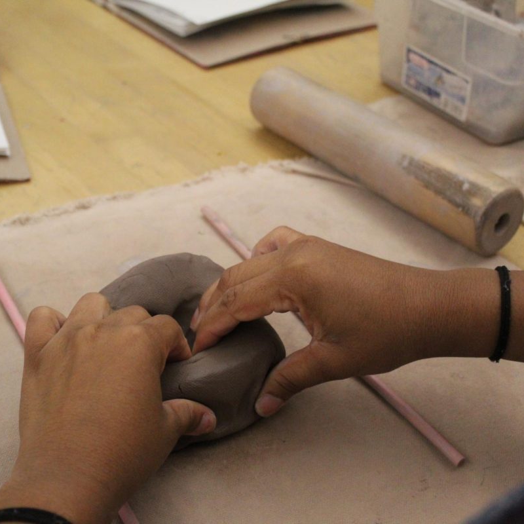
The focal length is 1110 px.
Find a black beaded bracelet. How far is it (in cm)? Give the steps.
Location: (503, 314)
Opposite edges: (498, 361), (505, 267)
Size in pixels = √((505 - 498)² + (361 - 267)²) = 94 px
Actual size ≈ 5.8 cm
Distance = focal length × actual size / size in pixels = 1110 × 5.8 / 94 = 68.5 cm
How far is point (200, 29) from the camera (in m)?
1.192
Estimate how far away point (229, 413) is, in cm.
70.7
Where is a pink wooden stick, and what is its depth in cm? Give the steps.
Location: (369, 378)
Opposite edges: (202, 208), (461, 463)
Size in pixels = √((461 - 202)² + (463 - 208)²) = 363 px
Actual size ≈ 24.3 cm
Distance = focal length × actual size / size in pixels = 1110 × 24.3 / 363 = 74.3 cm
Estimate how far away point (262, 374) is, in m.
0.720
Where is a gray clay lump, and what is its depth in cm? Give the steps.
Location: (215, 365)
Opposite edges: (147, 261), (255, 420)
Size in pixels = √((255 - 147)² + (420 - 261)²) = 192 px
Actual size ≈ 12.4 cm
Distance = focal length × actual size / size in pixels = 1110 × 12.4 / 192 = 71.7 cm
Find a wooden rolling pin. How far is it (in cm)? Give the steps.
Location: (390, 160)
Opposite edges: (256, 84), (515, 230)
Size in pixels = √((515 - 256)² + (230 - 84)²) = 297 px
Actual size ≈ 24.7 cm
Distance = focal length × actual size / size in pixels = 1110 × 24.7 / 297 = 92.3 cm
